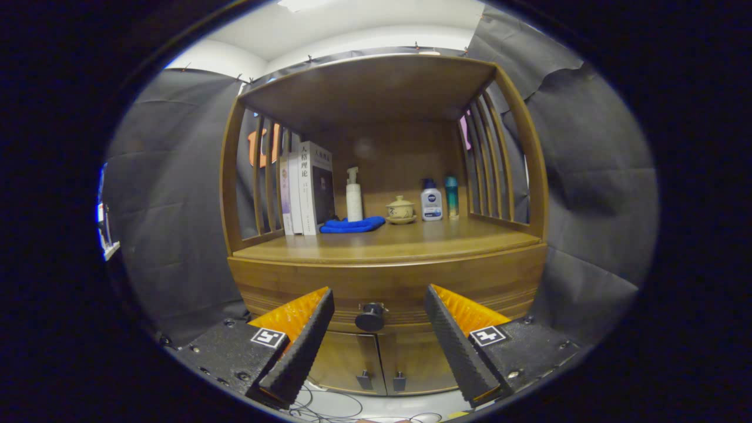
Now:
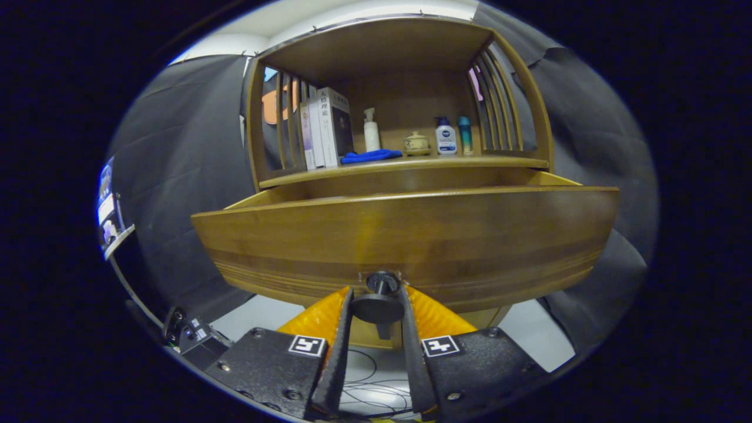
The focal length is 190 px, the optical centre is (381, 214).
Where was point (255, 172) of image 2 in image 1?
[227, 237]
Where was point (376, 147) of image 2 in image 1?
[357, 214]
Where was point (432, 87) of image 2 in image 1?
[420, 142]
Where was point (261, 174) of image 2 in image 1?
[234, 242]
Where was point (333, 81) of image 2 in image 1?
[318, 130]
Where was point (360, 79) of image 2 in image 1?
[345, 130]
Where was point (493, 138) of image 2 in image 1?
[482, 202]
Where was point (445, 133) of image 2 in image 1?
[431, 197]
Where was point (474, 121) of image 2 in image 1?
[462, 181]
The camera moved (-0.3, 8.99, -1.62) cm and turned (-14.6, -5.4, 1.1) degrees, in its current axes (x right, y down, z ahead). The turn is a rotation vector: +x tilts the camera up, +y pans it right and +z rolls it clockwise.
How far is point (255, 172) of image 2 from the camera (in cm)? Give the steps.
In image 1: (227, 237)
Lens distortion: too large to triangulate
Depth ≈ 30.8 cm
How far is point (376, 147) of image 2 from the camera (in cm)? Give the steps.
In image 1: (357, 214)
Lens distortion: too large to triangulate
Depth ≈ 54.2 cm
